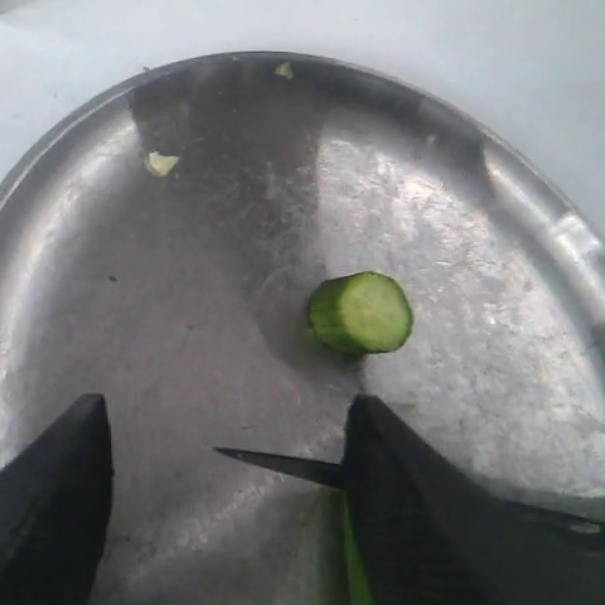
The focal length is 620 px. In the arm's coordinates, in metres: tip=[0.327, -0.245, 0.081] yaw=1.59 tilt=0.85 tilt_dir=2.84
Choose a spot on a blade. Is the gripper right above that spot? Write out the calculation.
Blade: pixel (323, 473)
Going straight down, the gripper lands at: (152, 477)
Offset right in the image ≈ 0.053 m
Offset up in the image ≈ 0.004 m
Image right, in the arm's axes = (cos(yaw), sin(yaw)) = (cos(1.59), sin(1.59)) = (-0.019, 1.000)
Image up, in the arm's axes = (-sin(yaw), cos(yaw)) = (-1.000, -0.019)
Move = offset right × image right + offset up × image up = 0.053 × (-0.019, 1.000) + 0.004 × (-1.000, -0.019) = (-0.005, 0.053) m
Goal = tip + move = (0.327, -0.245) + (-0.005, 0.053) = (0.322, -0.192) m
Length of the move = √((-0.005)² + 0.053²) = 0.053 m
Lined up (within 0.02 m)? 0.053 ≥ 0.02, so no
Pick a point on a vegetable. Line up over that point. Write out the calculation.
Vegetable: pixel (359, 311)
Going straight down, the gripper lands at: (152, 477)
Offset right in the image ≈ 0.063 m
Offset up in the image ≈ 0.054 m
Image right, in the arm's axes = (cos(yaw), sin(yaw)) = (cos(1.59), sin(1.59)) = (-0.019, 1.000)
Image up, in the arm's axes = (-sin(yaw), cos(yaw)) = (-1.000, -0.019)
Move = offset right × image right + offset up × image up = 0.063 × (-0.019, 1.000) + 0.054 × (-1.000, -0.019) = (-0.055, 0.062) m
Goal = tip + move = (0.327, -0.245) + (-0.055, 0.062) = (0.272, -0.183) m
Length of the move = √((-0.055)² + 0.062²) = 0.083 m
Lined up before the move (within 0.02 m)? 0.083 ≥ 0.02, so no
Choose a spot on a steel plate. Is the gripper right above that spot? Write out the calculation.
Steel plate: pixel (130, 284)
Going straight down, the gripper lands at: (152, 477)
Offset right in the image ≈ -0.010 m
Offset up in the image ≈ 0.057 m
Image right, in the arm's axes = (cos(yaw), sin(yaw)) = (cos(1.59), sin(1.59)) = (-0.019, 1.000)
Image up, in the arm's axes = (-sin(yaw), cos(yaw)) = (-1.000, -0.019)
Move = offset right × image right + offset up × image up = -0.010 × (-0.019, 1.000) + 0.057 × (-1.000, -0.019) = (-0.057, -0.011) m
Goal = tip + move = (0.327, -0.245) + (-0.057, -0.011) = (0.270, -0.256) m
Length of the move = √((-0.057)² + (-0.011)²) = 0.058 m
Lined up (within 0.02 m)? 0.058 ≥ 0.02, so no
